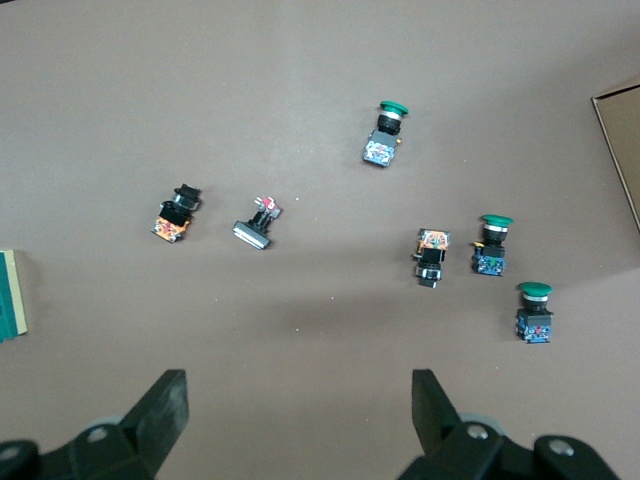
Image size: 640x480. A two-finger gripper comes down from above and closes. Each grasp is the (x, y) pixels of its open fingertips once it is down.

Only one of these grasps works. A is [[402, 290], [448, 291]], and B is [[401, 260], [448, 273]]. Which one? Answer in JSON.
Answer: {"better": "B", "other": "slips"}

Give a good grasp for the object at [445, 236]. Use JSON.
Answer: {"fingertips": [[406, 253], [447, 260]]}

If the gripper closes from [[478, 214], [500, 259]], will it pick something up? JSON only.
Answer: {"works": false, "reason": "finger_hits_object"}

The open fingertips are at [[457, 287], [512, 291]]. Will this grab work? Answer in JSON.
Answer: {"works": false, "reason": "misses"}

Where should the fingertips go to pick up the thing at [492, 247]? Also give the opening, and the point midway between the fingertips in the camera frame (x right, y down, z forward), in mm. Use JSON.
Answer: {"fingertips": [[476, 275], [500, 212]], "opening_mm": 90, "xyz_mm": [223, 4, 518]}

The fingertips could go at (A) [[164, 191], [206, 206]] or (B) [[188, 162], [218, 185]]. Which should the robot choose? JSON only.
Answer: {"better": "A", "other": "misses"}

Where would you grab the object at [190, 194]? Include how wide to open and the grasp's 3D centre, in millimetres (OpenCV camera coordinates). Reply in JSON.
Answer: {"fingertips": [[153, 197], [207, 227]], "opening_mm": 83, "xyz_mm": [-192, -39, 519]}

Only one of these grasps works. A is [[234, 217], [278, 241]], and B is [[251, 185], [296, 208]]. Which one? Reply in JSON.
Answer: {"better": "A", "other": "slips"}

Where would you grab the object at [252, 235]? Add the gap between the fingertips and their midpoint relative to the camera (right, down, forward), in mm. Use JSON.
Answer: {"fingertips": [[230, 216], [282, 237]], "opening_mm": 76, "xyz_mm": [-88, -20, 520]}

